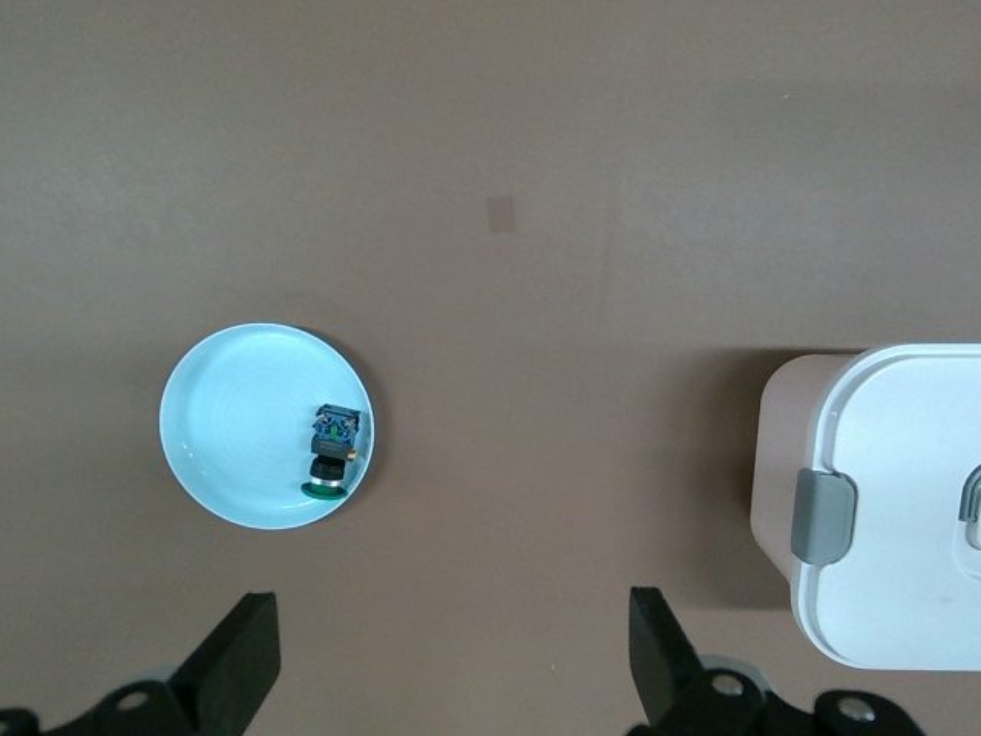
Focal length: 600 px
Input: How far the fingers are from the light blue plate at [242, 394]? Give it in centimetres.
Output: 42.4 cm
